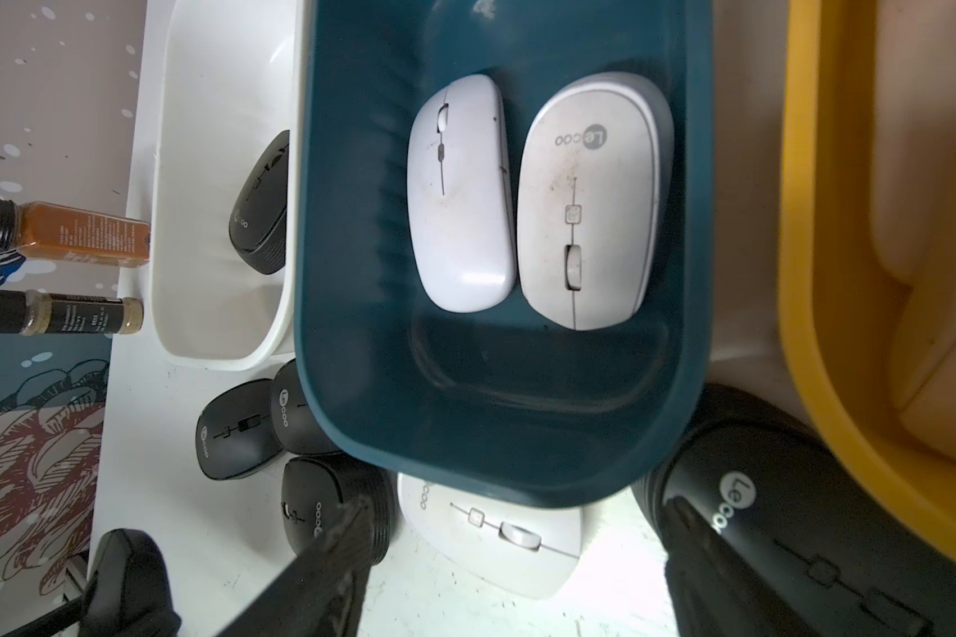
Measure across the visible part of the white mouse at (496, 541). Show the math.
Real size ≈ 8.0 cm
Opposite edges: (408, 525), (579, 557)
Apparent size = √((579 − 408)² + (557 − 525)²) = 174 px
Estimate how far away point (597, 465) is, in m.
0.106
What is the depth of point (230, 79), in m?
0.287
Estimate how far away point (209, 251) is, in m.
0.273
